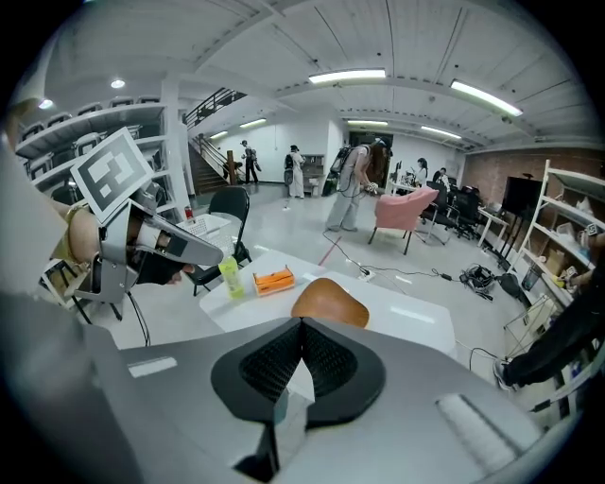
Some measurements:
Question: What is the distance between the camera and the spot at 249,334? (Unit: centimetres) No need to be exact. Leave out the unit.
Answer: 8

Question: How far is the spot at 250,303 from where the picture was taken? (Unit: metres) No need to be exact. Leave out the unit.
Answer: 0.52

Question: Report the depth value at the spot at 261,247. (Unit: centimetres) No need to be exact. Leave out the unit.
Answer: 172

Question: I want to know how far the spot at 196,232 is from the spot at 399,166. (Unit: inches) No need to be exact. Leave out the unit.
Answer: 150

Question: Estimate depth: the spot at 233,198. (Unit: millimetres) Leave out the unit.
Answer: 829

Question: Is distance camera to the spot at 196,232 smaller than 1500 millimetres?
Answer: Yes

